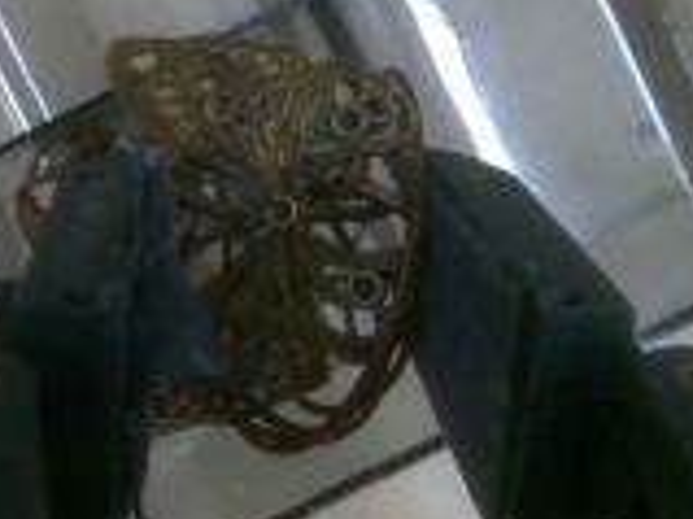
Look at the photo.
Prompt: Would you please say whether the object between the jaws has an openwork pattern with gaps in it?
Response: Yes, it does

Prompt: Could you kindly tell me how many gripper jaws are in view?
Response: Two jaws

Prompt: Now determine: the point at (621, 451) or the brass filigree ornament seen at (276, 150), which is farther from the camera? Tell me briefly.
Response: Looks like the brass filigree ornament seen at (276, 150).

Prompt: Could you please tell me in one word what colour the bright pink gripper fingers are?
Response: Dark

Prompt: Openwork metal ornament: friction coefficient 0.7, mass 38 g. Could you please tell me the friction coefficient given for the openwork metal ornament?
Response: It is 0.7

